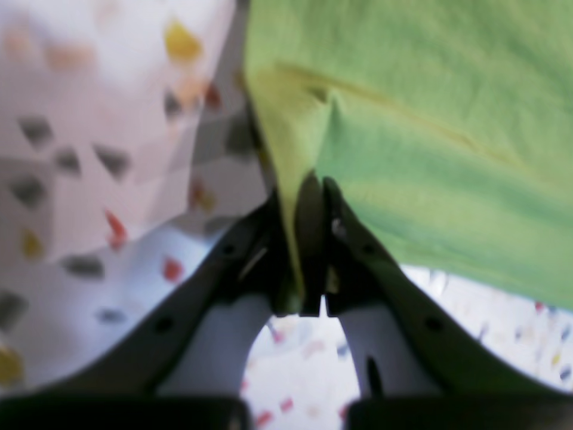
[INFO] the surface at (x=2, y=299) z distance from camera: 10.5 cm
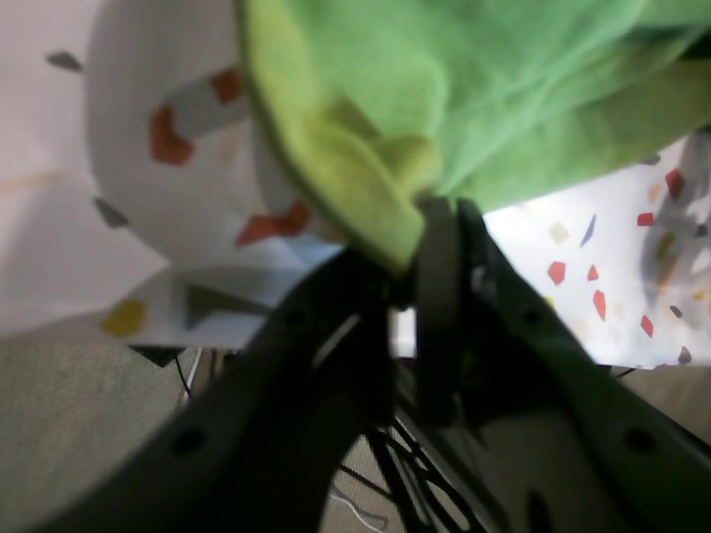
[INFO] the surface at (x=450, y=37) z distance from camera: 12.4 cm
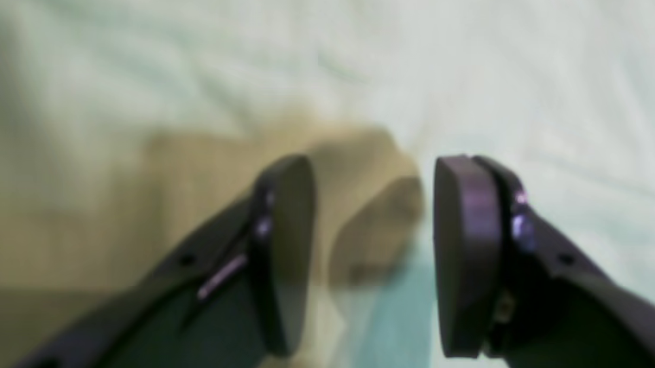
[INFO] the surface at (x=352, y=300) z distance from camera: 11.7 cm
